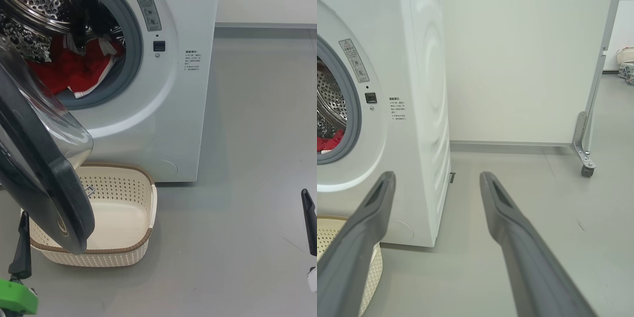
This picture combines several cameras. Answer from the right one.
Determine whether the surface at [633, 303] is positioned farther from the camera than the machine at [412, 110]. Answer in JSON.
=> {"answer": true}
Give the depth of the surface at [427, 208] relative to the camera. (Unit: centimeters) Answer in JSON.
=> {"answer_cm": 49.4}
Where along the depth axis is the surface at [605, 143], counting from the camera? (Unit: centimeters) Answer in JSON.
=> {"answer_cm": 113.5}
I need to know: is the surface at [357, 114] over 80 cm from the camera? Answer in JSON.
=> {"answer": false}
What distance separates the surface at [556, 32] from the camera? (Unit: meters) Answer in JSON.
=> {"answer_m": 0.788}
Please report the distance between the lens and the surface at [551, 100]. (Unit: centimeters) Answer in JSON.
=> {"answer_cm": 91.1}
